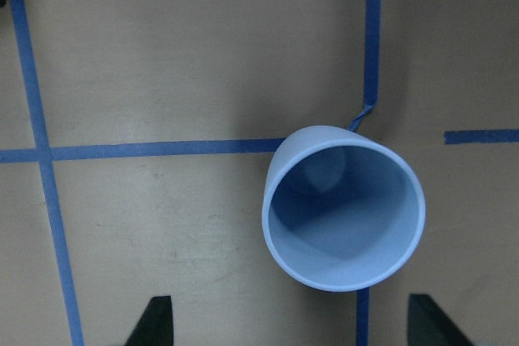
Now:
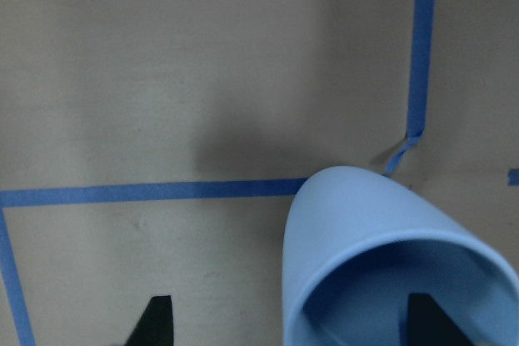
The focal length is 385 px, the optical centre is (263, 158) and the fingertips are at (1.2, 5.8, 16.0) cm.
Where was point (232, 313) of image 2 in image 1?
[230, 249]
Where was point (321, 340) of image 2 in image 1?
[295, 240]
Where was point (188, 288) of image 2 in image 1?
[195, 228]
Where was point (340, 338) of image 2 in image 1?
[308, 241]
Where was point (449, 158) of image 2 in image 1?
[397, 123]
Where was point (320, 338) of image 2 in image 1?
[294, 238]
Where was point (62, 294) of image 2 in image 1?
[95, 232]
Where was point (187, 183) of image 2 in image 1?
[196, 142]
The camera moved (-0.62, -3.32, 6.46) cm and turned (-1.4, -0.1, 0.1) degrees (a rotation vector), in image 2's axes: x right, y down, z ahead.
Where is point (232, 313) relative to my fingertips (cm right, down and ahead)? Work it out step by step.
In image 1: (230, 249)
Lens distortion: small
Without the rotation = (230, 249) rotated by (1.4, 0.1, -0.1) degrees = (231, 239)
Parallax in y = 239 - 313 = -74 px
Pixels from centre = 239 - 158 = 81 px
Depth = (focal length * move down - pixels from centre * move ahead) / parallax = (385 * (-3.32) - 81 * 6.46) / (-74) = (-1278.2 - 523.26) / (-74) = -1801.46 / (-74) = 24.3 cm
Right of the camera = (x - centre x) * depth / focal length = (232 - 263) * 24.3 / 385 = -2.0 cm
Down from the camera = (y - centre y) * depth / focal length = (313 - 158) * 24.3 / 385 = 9.8 cm
Offset = (right, down, depth) - fingertips = (-2.0, 9.8, 24.3) - (1.2, 5.8, 16.0) = (-3.2, 4.0, 8.3) cm
Between the fingers? no
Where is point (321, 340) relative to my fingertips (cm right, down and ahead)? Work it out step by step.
In image 1: (295, 240)
Lens distortion: small
Without the rotation = (295, 240) rotated by (1.4, 0.1, -0.1) degrees = (296, 230)
Parallax in y = 230 - 340 = -110 px
Pixels from centre = 230 - 158 = 72 px
Depth = (focal length * move down - pixels from centre * move ahead) / parallax = (385 * (-3.32) - 72 * 6.46) / (-110) = (-1278.2 - 465.12) / (-110) = -1743.32 / (-110) = 15.8 cm
Right of the camera = (x - centre x) * depth / focal length = (321 - 263) * 15.8 / 385 = 2.4 cm
Down from the camera = (y - centre y) * depth / focal length = (340 - 158) * 15.8 / 385 = 7.5 cm
Offset = (right, down, depth) - fingertips = (2.4, 7.5, 15.8) - (1.2, 5.8, 16.0) = (1.2, 1.7, -0.2) cm
Between the fingers? maybe
